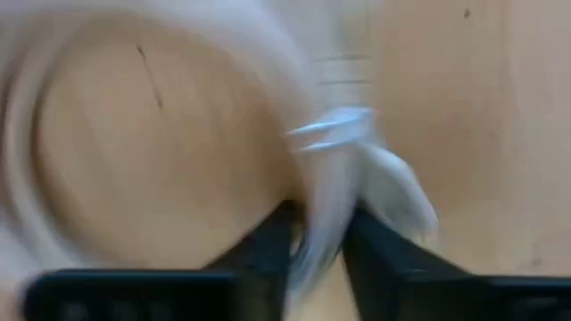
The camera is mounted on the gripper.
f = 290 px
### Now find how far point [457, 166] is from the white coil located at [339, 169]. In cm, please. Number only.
3.9

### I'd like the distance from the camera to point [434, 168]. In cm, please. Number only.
9.3

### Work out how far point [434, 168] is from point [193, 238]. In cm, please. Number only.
8.6

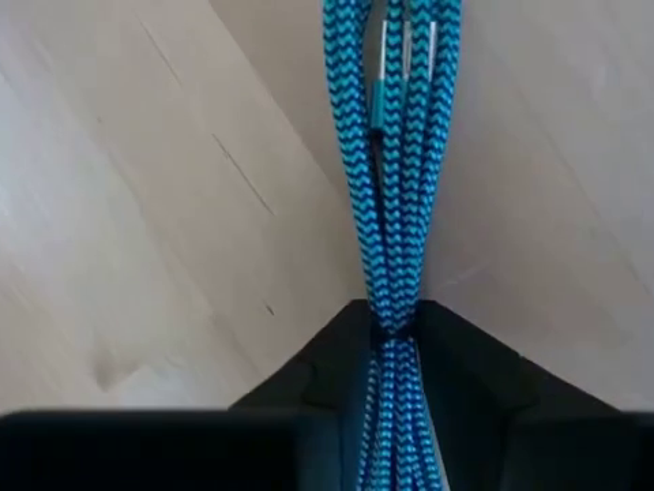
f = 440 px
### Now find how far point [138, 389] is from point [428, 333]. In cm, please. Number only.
8.4

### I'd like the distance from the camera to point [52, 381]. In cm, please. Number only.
13.3

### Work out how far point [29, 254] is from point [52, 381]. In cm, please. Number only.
3.8

